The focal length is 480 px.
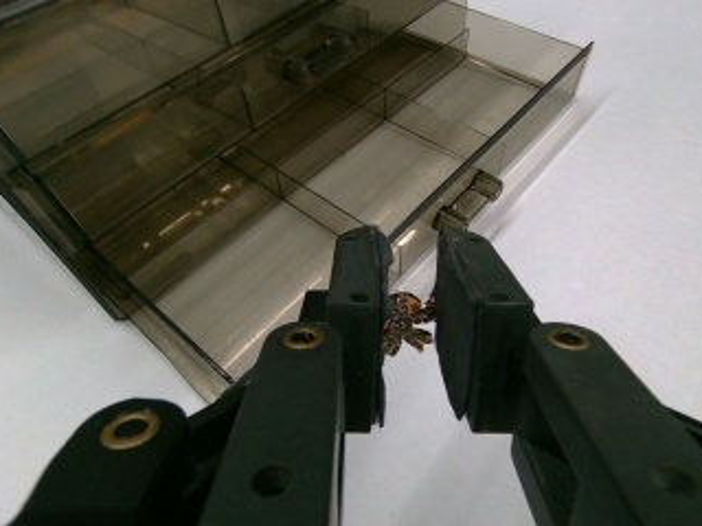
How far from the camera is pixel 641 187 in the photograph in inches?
7.96

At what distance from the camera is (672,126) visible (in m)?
0.23

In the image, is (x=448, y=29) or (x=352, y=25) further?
(x=448, y=29)

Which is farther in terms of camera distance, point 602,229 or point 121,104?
point 602,229

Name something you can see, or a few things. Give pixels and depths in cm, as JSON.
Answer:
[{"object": "small brown-and-gold trinket", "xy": [404, 323], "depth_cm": 9.6}, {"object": "smoky compartment box", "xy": [238, 165], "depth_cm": 22.1}]

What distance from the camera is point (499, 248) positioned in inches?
7.42

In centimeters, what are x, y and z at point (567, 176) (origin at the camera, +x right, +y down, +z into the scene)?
(9.8, -3.9, 21.0)

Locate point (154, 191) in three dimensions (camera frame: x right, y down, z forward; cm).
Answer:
(-6.9, -2.5, 17.1)

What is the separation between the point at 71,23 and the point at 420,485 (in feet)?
0.52

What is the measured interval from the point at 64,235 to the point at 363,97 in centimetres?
16.2

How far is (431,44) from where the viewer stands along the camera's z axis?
0.27m

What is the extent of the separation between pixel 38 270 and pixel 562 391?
21.7cm

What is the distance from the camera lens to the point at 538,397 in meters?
0.07

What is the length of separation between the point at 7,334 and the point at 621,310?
0.23 m

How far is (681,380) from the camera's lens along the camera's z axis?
149 millimetres

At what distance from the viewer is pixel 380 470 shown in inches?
5.59

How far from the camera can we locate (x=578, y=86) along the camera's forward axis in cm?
23.6

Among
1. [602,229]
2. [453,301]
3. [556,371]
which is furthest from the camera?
[602,229]
